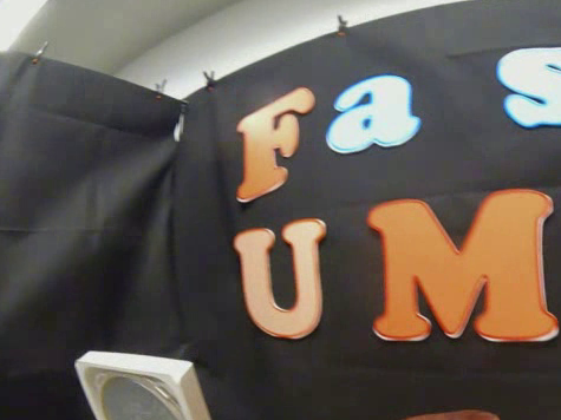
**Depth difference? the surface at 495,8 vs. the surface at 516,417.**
roughly 230mm

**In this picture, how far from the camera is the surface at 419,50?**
roughly 819mm

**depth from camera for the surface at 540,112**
roughly 606mm

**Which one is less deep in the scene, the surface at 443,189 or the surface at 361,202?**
the surface at 443,189

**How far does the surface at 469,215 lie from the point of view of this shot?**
roughly 653mm

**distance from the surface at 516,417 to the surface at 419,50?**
roughly 955mm

